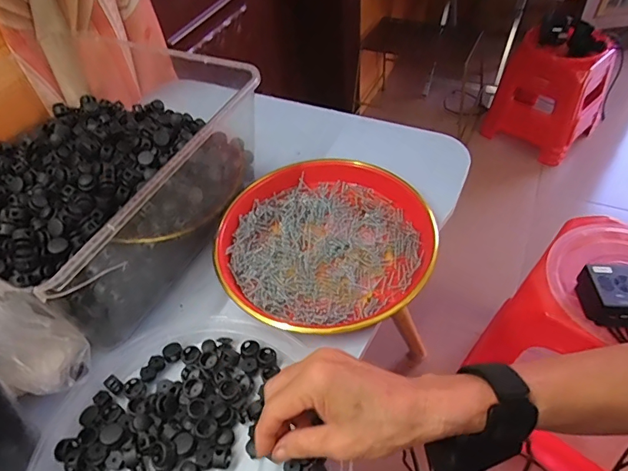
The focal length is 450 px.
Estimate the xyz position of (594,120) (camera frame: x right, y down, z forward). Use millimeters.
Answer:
(1027, -422, 1666)

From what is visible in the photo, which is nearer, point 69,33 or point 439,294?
point 69,33

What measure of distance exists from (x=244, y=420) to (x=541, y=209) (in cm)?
159.3

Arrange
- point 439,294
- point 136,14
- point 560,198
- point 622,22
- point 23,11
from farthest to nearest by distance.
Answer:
point 622,22 > point 560,198 > point 439,294 > point 136,14 > point 23,11

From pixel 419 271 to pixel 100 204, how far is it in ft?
1.015

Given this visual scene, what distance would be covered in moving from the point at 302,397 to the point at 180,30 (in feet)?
3.093

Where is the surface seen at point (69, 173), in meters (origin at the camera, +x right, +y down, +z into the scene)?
(-0.228, -0.057, 0.423)

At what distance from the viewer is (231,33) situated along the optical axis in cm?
116.2

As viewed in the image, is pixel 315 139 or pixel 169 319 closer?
pixel 169 319

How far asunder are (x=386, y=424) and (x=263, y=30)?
1.206m

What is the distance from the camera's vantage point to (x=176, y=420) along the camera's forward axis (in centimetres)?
36.4

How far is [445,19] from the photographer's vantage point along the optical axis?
157.5 cm

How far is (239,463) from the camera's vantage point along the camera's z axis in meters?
0.346

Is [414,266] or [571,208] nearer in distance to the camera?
[414,266]

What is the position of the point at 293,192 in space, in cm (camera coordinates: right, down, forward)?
(-2.3, -5.0, 52.8)

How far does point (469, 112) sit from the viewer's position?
1.817 meters

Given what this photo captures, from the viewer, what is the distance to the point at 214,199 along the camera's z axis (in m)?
0.479

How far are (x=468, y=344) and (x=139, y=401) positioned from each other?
95.0 cm

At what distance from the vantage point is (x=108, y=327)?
1.335 feet

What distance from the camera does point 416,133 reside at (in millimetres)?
621

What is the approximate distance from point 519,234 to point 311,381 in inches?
62.81

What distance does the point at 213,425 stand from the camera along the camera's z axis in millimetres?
359

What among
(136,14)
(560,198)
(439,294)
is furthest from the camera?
(560,198)
